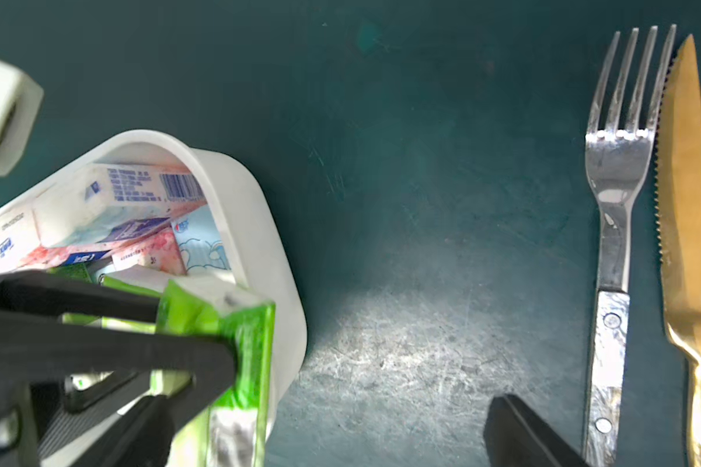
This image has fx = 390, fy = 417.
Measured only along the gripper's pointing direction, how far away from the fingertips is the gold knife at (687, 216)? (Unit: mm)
About 89 millimetres, forward only.
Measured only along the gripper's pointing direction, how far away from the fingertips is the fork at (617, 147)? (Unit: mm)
About 109 millimetres, forward only.
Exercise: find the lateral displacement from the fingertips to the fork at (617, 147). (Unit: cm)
Probably 13.3 centimetres to the right.
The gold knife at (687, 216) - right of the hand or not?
yes
